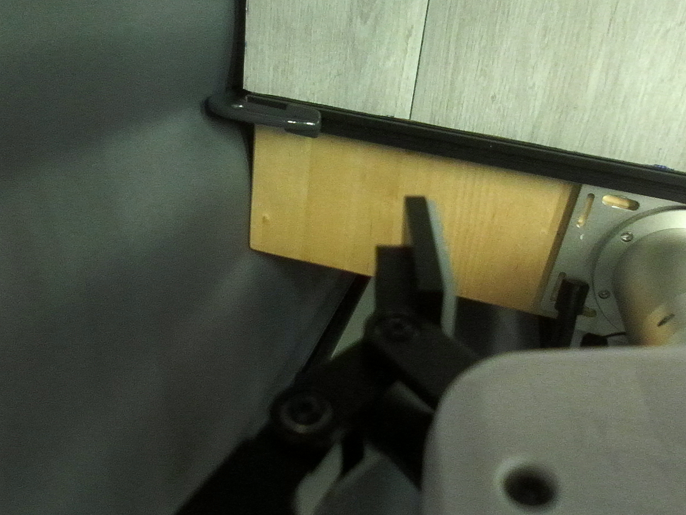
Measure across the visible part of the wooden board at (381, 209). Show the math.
Physical span ~ 28.8 cm
Endpoints: (253, 181), (554, 248)
Apparent span = sqrt((554 - 253)**2 + (248 - 181)**2) = 308 px
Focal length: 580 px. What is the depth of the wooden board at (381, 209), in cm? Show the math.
Depth = focal length * physical span / apparent span = 580 * 28.8 / 308 = 54.2 cm
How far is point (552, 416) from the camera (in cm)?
7.3
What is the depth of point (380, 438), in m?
0.107
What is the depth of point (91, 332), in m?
0.410
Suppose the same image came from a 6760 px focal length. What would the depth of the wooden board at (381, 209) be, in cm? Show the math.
Depth = focal length * physical span / apparent span = 6760 * 28.8 / 308 = 632.1 cm
